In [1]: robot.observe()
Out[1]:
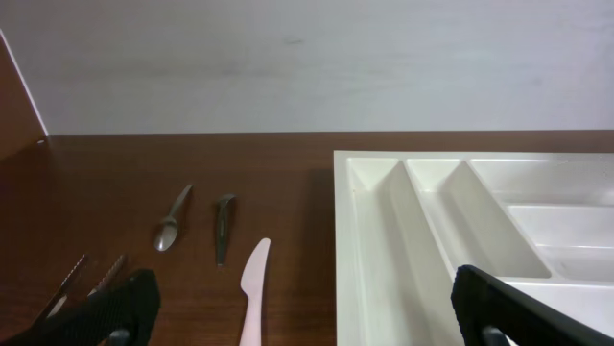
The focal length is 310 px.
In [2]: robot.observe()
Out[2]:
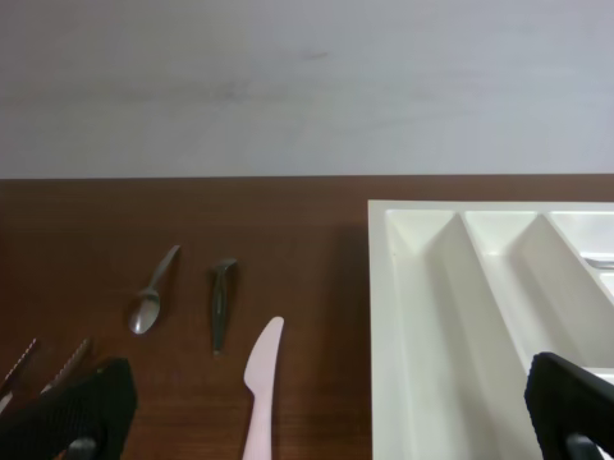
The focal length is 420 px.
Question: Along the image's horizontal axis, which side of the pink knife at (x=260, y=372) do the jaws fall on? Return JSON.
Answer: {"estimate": "right"}

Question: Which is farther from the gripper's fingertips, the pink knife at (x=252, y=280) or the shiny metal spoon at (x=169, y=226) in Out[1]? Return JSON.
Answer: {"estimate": "shiny metal spoon"}

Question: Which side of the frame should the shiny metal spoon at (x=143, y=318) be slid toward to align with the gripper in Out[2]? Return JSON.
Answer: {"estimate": "right"}

